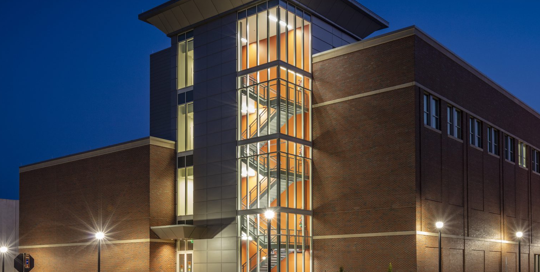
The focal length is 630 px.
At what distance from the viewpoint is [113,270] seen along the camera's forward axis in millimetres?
46816

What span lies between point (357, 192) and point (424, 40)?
10313 millimetres

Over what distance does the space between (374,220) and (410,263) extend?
3.61 metres

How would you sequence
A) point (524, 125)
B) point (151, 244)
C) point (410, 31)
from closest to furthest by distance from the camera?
point (410, 31), point (151, 244), point (524, 125)

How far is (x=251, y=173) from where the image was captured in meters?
42.2

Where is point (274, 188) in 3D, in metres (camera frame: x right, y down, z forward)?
(0.34, 3.39, 40.45)

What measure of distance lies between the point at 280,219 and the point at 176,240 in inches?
408

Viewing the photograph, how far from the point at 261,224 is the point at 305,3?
1538 cm

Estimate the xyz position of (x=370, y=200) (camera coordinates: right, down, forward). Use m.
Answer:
(6.10, 3.92, 37.82)

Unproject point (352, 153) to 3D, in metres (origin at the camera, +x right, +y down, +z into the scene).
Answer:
(5.21, 1.10, 39.38)

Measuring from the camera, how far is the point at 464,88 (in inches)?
1726

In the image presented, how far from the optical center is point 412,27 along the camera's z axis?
37.0 m

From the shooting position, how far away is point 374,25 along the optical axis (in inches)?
1937

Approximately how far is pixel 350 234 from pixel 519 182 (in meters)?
21.9

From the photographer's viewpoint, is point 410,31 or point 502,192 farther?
point 502,192

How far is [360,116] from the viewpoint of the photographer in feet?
129

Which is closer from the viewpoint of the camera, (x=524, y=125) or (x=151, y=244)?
(x=151, y=244)

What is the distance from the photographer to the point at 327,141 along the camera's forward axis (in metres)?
41.1

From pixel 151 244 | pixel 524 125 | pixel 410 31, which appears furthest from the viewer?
pixel 524 125

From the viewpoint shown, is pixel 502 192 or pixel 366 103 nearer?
pixel 366 103

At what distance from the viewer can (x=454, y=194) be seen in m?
41.2

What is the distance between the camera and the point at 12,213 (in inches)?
3070

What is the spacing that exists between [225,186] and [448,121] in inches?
618
